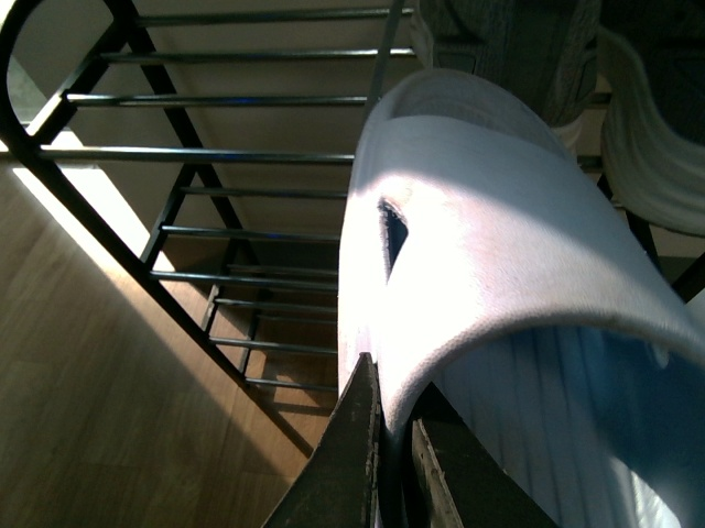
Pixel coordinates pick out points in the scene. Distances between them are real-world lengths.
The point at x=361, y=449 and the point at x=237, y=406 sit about 768 millimetres from each other.
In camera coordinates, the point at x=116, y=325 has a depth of 898 millimetres.
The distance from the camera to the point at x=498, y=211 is 87 millimetres.
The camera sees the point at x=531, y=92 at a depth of 210 millimetres.
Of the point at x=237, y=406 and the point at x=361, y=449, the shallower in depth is the point at x=361, y=449.
